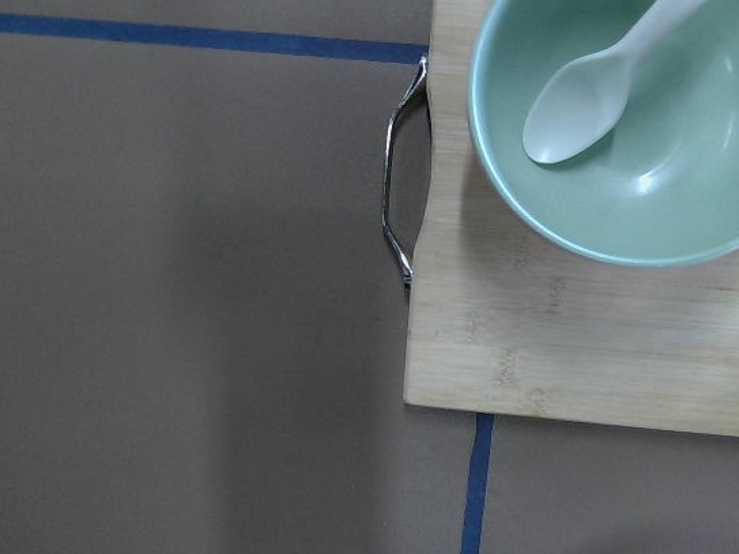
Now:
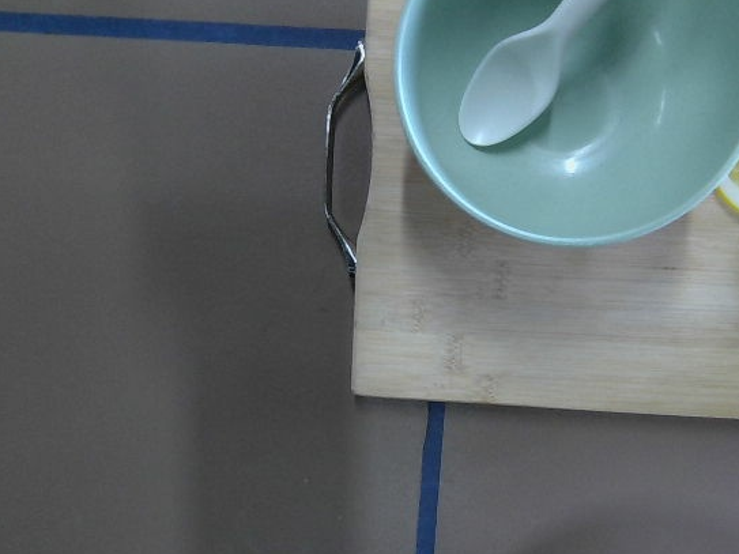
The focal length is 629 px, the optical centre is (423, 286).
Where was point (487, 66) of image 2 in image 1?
[555, 85]
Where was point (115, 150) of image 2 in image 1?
[177, 156]
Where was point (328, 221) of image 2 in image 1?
[385, 231]
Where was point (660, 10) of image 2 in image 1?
[730, 34]
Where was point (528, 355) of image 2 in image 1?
[580, 371]
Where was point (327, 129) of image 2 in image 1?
[387, 141]
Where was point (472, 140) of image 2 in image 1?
[535, 158]
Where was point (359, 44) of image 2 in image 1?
[423, 58]
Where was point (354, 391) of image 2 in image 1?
[406, 400]
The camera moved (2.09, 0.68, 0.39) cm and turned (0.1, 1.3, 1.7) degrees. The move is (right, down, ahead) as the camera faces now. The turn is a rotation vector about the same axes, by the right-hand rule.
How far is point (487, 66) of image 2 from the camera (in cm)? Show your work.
Same point in image 1: (555, 85)
Lens distortion: small
With the camera's turn undone = (555, 85) rotated by (-0.1, -1.3, -1.7) degrees = (534, 83)
Parallax in x = 534 - 487 = 47 px
Pixels from centre = 534 - 423 = 111 px
Depth = (focal length * move right - pixels from centre * move ahead) / parallax = (629 * 2.09 - 111 * 0.39) / 47 = (1314.61 - 43.29) / 47 = 1271.32 / 47 = 27.0 cm
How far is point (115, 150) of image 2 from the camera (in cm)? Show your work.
Same point in image 1: (177, 156)
Lens distortion: small
With the camera's turn undone = (177, 156) rotated by (-0.1, -1.3, -1.7) degrees = (157, 164)
Parallax in x = 157 - 115 = 42 px
Pixels from centre = 157 - 423 = -266 px
Depth = (focal length * move right - pixels from centre * move ahead) / parallax = (629 * 2.09 - (-266) * 0.39) / 42 = (1314.61 - (-103.74)) / 42 = 1418.35 / 42 = 33.8 cm
